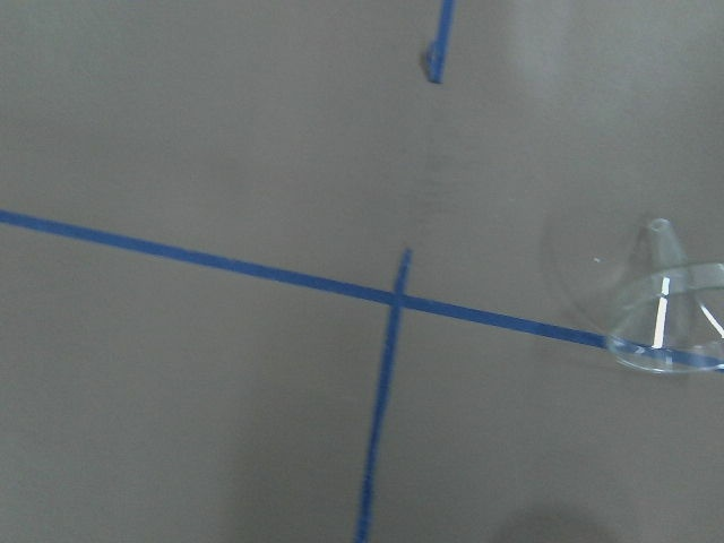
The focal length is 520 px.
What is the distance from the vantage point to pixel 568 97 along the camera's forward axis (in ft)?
1.433

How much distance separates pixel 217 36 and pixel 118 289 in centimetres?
22.5

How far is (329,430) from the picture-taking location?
41.0 centimetres

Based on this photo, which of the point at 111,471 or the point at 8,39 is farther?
the point at 8,39

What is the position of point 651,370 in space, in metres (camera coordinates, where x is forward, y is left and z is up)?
(0.414, -0.228, -0.076)

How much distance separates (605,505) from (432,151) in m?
0.309

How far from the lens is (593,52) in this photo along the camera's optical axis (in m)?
0.441

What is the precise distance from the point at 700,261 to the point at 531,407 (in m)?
0.182

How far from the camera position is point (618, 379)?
1.356 feet

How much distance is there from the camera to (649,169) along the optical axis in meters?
0.429

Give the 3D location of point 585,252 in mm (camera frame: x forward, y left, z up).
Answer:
(423, -180, 17)

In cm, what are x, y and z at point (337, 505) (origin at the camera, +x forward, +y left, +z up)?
(40.4, 1.9, -17.8)

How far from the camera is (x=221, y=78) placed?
435 mm

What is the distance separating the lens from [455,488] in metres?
0.405

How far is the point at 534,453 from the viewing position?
408 mm

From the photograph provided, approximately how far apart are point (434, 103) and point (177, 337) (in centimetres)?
28.3

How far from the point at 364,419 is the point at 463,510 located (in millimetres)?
102

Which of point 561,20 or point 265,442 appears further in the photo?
point 561,20

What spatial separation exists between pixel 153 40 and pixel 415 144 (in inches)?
9.34

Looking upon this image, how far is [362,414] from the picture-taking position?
410 millimetres
